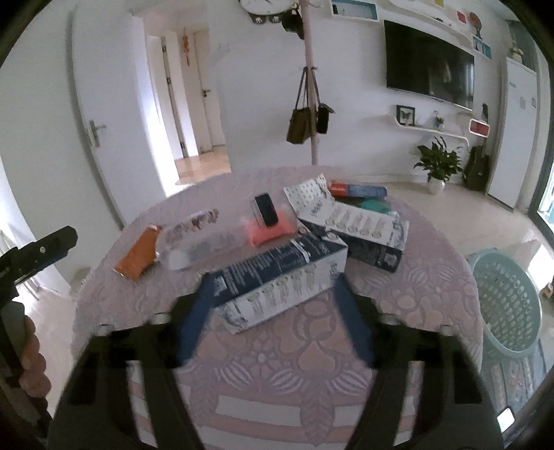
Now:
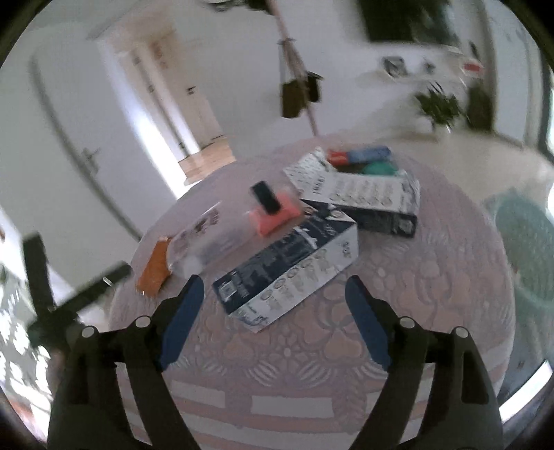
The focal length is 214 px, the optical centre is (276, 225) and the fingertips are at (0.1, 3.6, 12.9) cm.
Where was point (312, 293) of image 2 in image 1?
[294, 306]
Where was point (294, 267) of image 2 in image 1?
[284, 276]
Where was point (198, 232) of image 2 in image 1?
[194, 227]
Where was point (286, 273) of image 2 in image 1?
[276, 279]
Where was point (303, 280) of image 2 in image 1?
[289, 291]
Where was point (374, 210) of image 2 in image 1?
[364, 240]
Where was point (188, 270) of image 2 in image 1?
[173, 263]
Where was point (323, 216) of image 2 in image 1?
[319, 235]
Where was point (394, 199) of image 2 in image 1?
[384, 233]
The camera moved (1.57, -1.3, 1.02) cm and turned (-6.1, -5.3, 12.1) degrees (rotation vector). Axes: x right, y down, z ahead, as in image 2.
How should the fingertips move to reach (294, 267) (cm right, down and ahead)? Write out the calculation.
In image 1: (284, 276)
Lens distortion: small
Without the rotation = (284, 276) rotated by (6.1, 5.3, -12.1) degrees = (312, 248)
Disparity in y = 248 - 267 = -19 px
Pixels from centre = 248 - 225 = 23 px
Depth = (focal length · move down - pixels from centre · move ahead) / disparity = (214 · (-1.3) - 23 · 1.02) / (-19) = (-278.2 - 23.46) / (-19) = -301.66 / (-19) = 15.9 cm
Right of the camera = (x - centre x) · depth / focal length = (294 - 276) · 15.9 / 214 = 1.3 cm
Down from the camera = (y - centre y) · depth / focal length = (267 - 225) · 15.9 / 214 = 3.1 cm
Offset = (right, down, depth) - fingertips = (1.3, 3.1, 15.9) - (0.1, 3.6, 12.9) = (1.2, -0.5, 3.0) cm
Would closing now pinch that exact spot? no
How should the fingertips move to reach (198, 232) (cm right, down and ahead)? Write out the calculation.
In image 1: (194, 227)
Lens distortion: small
Without the rotation = (194, 227) rotated by (6.1, 5.3, -12.1) degrees = (216, 219)
Disparity in x = 216 - 198 = 18 px
Pixels from centre = 216 - 276 = -60 px
Depth = (focal length · move right - pixels from centre · move ahead) / disparity = (214 · 1.57 - (-60) · 1.02) / 18 = (335.98 - (-61.2)) / 18 = 397.18 / 18 = 22.1 cm
Right of the camera ≈ -8.5 cm
Down from the camera ≈ 0.8 cm
Offset = (right, down, depth) - fingertips = (-8.5, 0.8, 22.1) - (0.1, 3.6, 12.9) = (-8.6, -2.8, 9.2) cm
Would closing now pinch that exact spot? no
